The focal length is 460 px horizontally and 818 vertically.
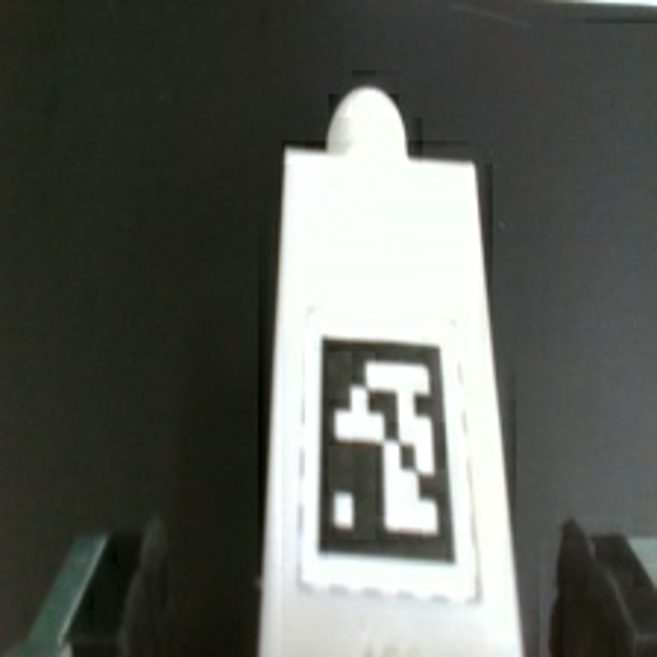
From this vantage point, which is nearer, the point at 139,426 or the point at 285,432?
the point at 285,432

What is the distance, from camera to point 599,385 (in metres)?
0.112

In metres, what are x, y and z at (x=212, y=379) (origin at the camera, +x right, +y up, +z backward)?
(-0.028, -0.008, -0.109)

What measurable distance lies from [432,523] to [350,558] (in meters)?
0.012

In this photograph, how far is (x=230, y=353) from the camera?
0.111 m

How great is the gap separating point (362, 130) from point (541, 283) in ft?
0.175

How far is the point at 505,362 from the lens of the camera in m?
0.113

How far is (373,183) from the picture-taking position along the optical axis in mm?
85

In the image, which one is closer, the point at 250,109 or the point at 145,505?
the point at 145,505

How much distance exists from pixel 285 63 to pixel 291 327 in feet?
0.259

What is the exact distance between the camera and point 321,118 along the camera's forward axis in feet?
0.441

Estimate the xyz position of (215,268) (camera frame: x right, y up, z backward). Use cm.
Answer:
(-3.0, 0.8, -11.8)

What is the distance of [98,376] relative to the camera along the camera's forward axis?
0.108 metres

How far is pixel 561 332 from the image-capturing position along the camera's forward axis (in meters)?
0.116

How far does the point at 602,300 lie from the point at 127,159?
128 millimetres

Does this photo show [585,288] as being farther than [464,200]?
Yes

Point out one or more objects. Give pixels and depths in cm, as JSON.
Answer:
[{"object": "white stool leg", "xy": [376, 324], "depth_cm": 7.6}]

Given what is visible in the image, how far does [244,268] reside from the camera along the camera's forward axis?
119mm
